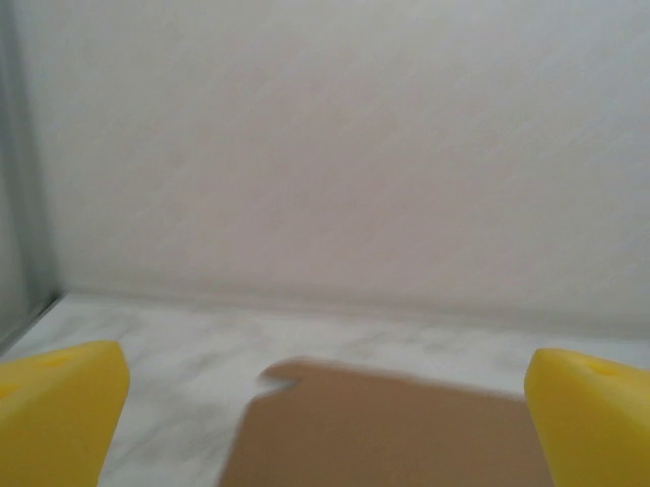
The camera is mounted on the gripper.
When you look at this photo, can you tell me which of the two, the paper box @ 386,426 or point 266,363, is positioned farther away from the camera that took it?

point 266,363

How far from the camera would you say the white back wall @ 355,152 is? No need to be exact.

19in

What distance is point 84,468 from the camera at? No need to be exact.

3in

